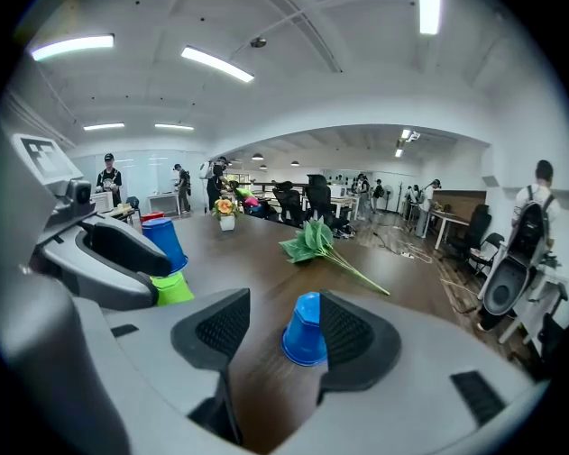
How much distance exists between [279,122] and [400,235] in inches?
158.95

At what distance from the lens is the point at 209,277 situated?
0.28m

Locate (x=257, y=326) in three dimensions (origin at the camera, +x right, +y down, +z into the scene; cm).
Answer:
(-4.1, 15.3, 18.1)

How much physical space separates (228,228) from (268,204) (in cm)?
200.3

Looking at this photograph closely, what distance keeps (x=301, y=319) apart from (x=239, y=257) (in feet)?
0.97

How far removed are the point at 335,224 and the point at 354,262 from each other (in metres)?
1.63

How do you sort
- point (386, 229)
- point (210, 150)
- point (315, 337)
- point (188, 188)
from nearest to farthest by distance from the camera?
point (315, 337) < point (386, 229) < point (188, 188) < point (210, 150)

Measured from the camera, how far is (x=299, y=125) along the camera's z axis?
8.147ft

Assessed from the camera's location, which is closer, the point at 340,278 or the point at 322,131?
the point at 340,278

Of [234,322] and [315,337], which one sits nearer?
[234,322]

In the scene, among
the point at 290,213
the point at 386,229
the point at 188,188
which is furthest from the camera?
the point at 188,188

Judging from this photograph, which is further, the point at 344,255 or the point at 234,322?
the point at 344,255

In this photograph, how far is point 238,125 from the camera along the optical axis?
3.48m

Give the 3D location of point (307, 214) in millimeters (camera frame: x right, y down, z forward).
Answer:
(371, -207, 2205)

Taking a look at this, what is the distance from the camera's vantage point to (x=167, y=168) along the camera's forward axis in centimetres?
361.7

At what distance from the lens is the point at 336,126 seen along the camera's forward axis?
2.09 m

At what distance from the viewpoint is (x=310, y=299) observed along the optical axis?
14.6cm

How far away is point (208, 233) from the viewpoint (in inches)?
21.54

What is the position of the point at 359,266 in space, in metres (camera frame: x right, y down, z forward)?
(0.210, 0.109, 0.347)

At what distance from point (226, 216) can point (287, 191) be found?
1.49 meters

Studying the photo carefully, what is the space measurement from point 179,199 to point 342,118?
501.7 centimetres

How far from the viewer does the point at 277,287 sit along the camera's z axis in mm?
270

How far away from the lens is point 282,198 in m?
2.11
